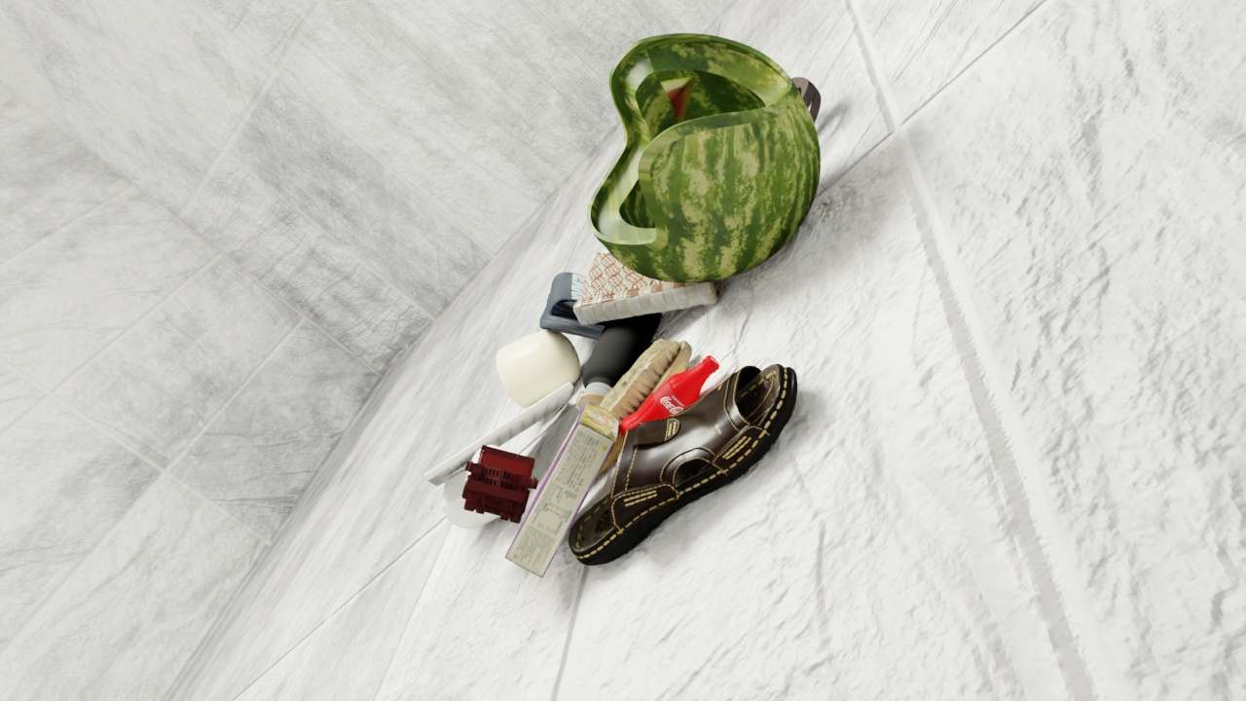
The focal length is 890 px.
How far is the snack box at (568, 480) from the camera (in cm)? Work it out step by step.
Edges: (606, 411), (520, 568)
Real size ≈ 17.2 cm
Size in pixels = √((606 - 520)² + (568 - 411)²) = 179 px
Depth = focal length · real size / size in pixels = 890 · 17.2 / 179 = 85.5 cm
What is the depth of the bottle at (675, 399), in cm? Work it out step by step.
Edges: (620, 431), (717, 362)
Real size ≈ 11.8 cm
Size in pixels = √((717 - 620)² + (431 - 362)²) = 119 px
Depth = focal length · real size / size in pixels = 890 · 11.8 / 119 = 88.3 cm
